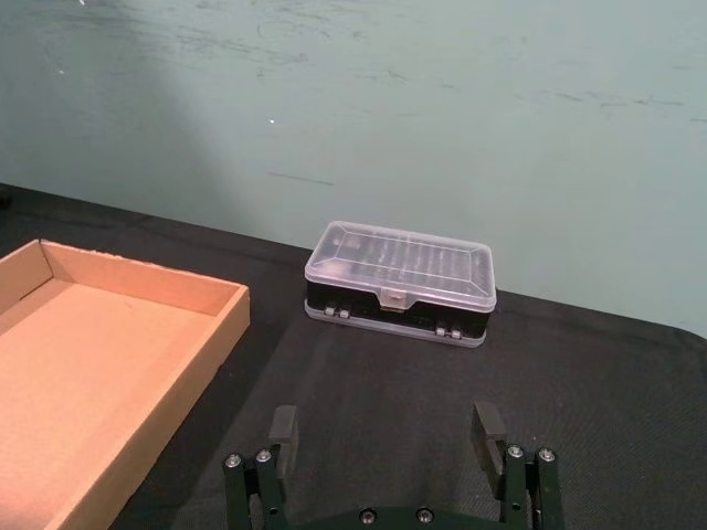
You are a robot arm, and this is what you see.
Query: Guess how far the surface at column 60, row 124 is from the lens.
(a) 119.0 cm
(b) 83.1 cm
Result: (b) 83.1 cm
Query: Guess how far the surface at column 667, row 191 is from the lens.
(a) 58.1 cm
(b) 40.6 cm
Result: (a) 58.1 cm
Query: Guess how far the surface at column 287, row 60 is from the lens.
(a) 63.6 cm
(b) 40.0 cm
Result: (a) 63.6 cm
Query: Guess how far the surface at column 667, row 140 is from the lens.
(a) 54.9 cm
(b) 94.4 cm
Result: (a) 54.9 cm
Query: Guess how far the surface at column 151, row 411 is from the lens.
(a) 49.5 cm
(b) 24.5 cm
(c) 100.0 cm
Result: (b) 24.5 cm
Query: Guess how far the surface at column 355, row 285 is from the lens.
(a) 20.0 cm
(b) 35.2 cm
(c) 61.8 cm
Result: (b) 35.2 cm
